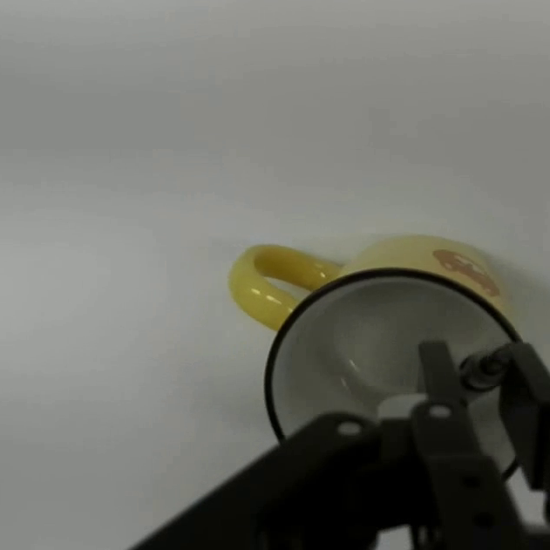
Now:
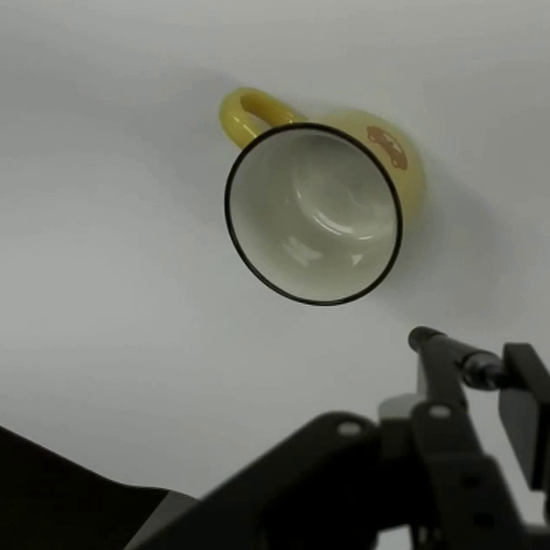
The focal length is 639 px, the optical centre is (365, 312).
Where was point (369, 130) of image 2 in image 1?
[437, 256]
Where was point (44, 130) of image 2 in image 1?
[18, 363]
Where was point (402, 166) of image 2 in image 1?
[494, 291]
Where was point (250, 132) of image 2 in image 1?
[279, 303]
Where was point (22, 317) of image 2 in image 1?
out of view
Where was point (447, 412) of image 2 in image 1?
on the gripper
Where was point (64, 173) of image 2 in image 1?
[52, 408]
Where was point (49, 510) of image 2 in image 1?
out of view
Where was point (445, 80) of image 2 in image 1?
[511, 170]
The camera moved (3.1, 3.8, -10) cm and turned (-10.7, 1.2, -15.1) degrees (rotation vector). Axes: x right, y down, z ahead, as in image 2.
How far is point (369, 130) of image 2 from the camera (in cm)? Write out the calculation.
In image 1: (437, 256)
Lens distortion: small
Without the rotation = (437, 256) rotated by (10.7, -1.2, 15.1) degrees = (454, 154)
Shift in x = 454 - 369 = 85 px
Pixels from centre = 454 - 365 = 89 px
Depth = (focal length · move right - pixels from centre · move ahead) / shift = (639 · 3.1 - 89 · (-10)) / 85 = (1980.9 - (-890)) / 85 = 2870.9 / 85 = 33.8 cm
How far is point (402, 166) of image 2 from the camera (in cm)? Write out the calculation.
In image 1: (494, 291)
Lens distortion: small
Without the rotation = (494, 291) rotated by (10.7, -1.2, 15.1) degrees = (499, 205)
Shift in x = 499 - 402 = 97 px
Pixels from centre = 499 - 365 = 134 px
Depth = (focal length · move right - pixels from centre · move ahead) / shift = (639 · 3.1 - 134 · (-10)) / 97 = (1980.9 - (-1340)) / 97 = 3320.9 / 97 = 34.2 cm
